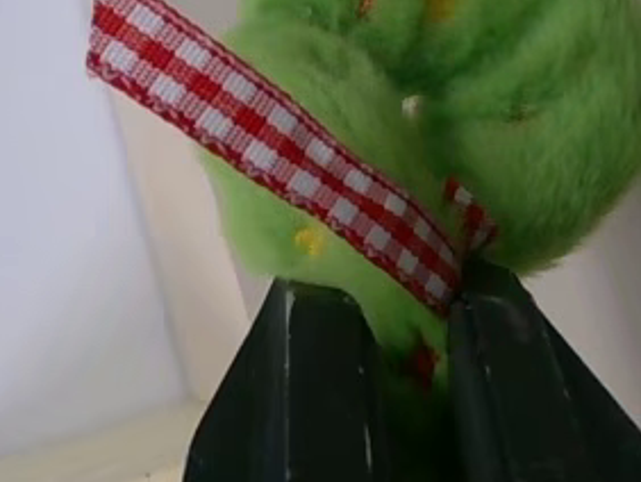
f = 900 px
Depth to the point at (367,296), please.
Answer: Approx. 0.080 metres
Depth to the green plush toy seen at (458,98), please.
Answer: Approx. 0.095 metres
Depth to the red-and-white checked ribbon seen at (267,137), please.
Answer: Approx. 0.075 metres
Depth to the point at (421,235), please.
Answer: Approx. 0.081 metres
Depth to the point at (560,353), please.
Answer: Approx. 0.076 metres
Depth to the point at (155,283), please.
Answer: Approx. 0.631 metres
